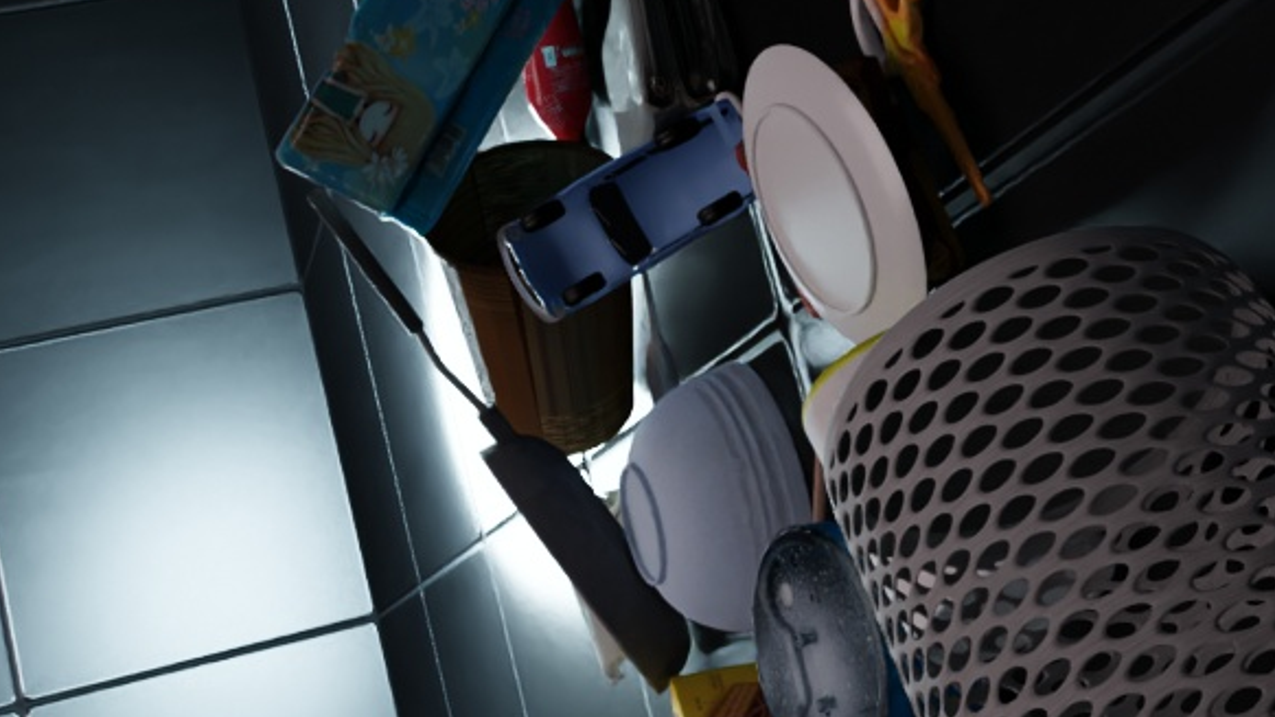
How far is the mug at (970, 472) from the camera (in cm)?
75.7
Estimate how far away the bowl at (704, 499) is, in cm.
109.4
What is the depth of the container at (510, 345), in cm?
126.4
